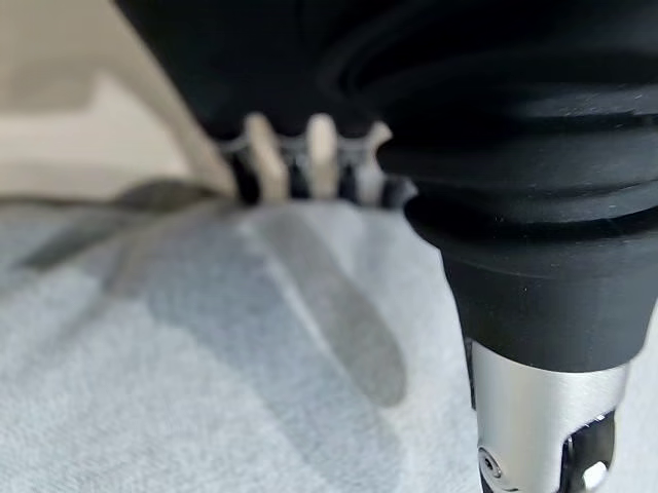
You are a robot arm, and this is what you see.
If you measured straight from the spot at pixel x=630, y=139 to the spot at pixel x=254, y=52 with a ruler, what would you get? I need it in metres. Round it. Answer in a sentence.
The vector from the spot at pixel x=630, y=139 to the spot at pixel x=254, y=52 has a length of 0.08 metres.
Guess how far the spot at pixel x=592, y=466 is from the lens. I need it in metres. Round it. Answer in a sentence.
From the viewpoint of this photo, the spot at pixel x=592, y=466 is 0.07 metres away.
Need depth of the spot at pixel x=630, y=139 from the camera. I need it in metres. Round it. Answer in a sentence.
The distance from the camera to the spot at pixel x=630, y=139 is 0.04 metres.
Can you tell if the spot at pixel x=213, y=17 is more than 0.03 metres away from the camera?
Yep
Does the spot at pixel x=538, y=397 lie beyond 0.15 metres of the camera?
Nope
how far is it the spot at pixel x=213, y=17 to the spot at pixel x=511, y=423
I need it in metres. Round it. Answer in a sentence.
Measured point to point, the spot at pixel x=213, y=17 and the spot at pixel x=511, y=423 are 0.11 metres apart.
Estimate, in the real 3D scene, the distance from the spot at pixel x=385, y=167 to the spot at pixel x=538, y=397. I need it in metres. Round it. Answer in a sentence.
The vector from the spot at pixel x=385, y=167 to the spot at pixel x=538, y=397 has a length of 0.06 metres.
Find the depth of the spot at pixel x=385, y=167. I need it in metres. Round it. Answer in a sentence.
The photo places the spot at pixel x=385, y=167 at a depth of 0.07 metres.
